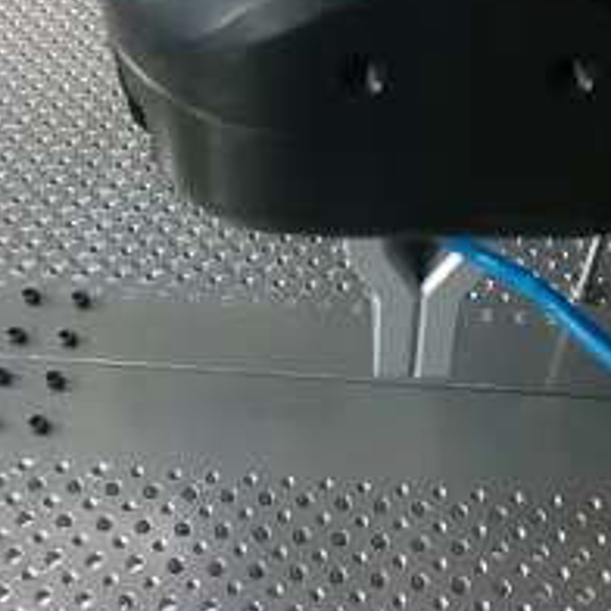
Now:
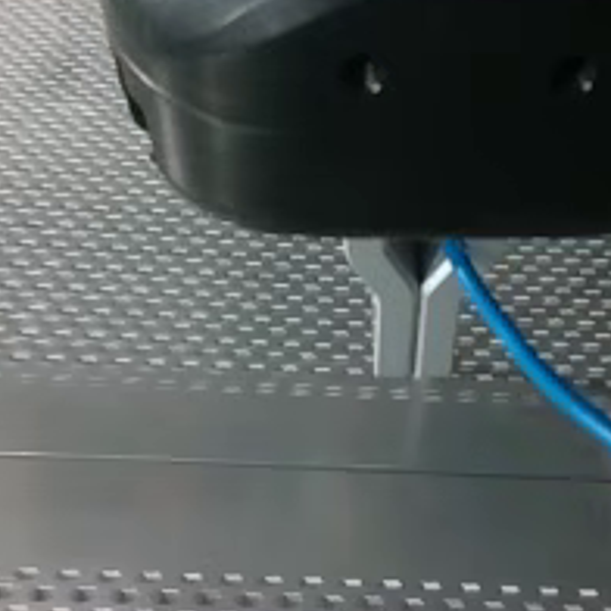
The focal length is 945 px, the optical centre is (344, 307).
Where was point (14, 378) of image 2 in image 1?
[179, 297]
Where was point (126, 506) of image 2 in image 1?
[297, 419]
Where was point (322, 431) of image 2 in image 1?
[478, 353]
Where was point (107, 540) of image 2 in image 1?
[282, 450]
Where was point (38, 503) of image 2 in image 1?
[216, 414]
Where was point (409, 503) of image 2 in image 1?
[567, 424]
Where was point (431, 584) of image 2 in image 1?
[592, 500]
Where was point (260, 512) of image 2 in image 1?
[424, 428]
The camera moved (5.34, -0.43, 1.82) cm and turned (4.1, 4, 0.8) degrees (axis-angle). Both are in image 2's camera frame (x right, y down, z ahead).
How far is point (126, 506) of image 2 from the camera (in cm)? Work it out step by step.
In image 1: (297, 419)
Lens distortion: small
With the camera's turn undone = (297, 419) rotated by (-4.1, -4, -0.8) degrees = (232, 490)
Shift in x = 232 - 126 = 106 px
Pixels from centre = 232 - 344 = -112 px
Depth = (focal length * move right - pixels from centre * move ahead) / shift = (945 * 5.34 - (-112) * 1.82) / 106 = (5046.3 - (-203.84)) / 106 = 5250.14 / 106 = 49.5 cm
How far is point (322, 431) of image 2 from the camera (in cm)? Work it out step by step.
In image 1: (478, 353)
Lens distortion: small
With the camera's turn undone = (478, 353) rotated by (-4.1, -4, -0.8) degrees = (413, 419)
Shift in x = 413 - 322 = 91 px
Pixels from centre = 413 - 344 = 69 px
Depth = (focal length * move right - pixels from centre * move ahead) / shift = (945 * 5.34 - 69 * 1.82) / 91 = (5046.3 - 125.58) / 91 = 4920.72 / 91 = 54.1 cm
